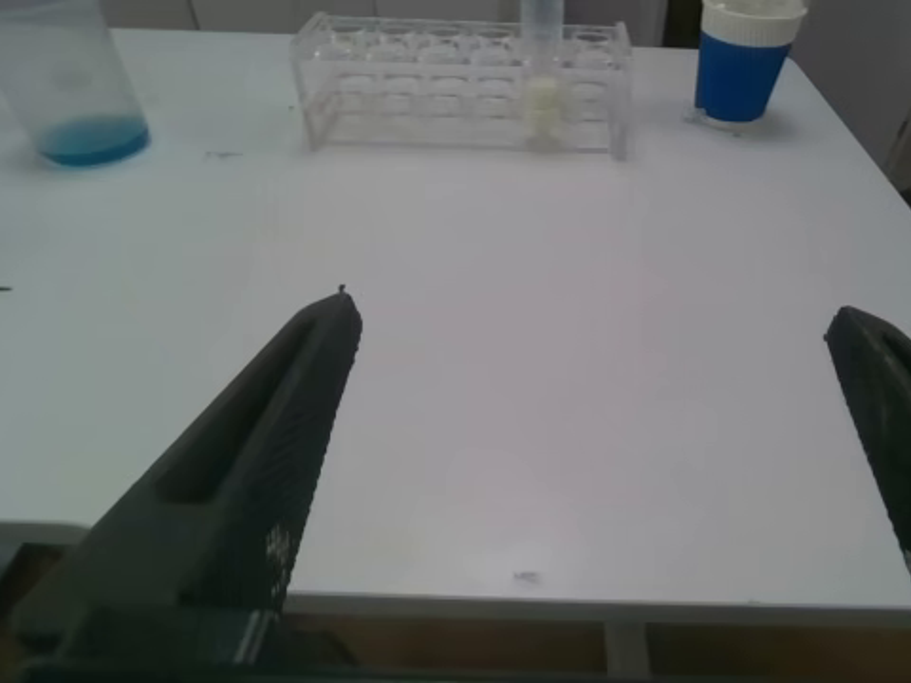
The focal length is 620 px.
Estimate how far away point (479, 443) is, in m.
0.276
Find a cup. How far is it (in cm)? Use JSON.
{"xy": [750, 27], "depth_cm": 44.8}
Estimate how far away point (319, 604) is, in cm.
22.7
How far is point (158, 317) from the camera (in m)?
0.329
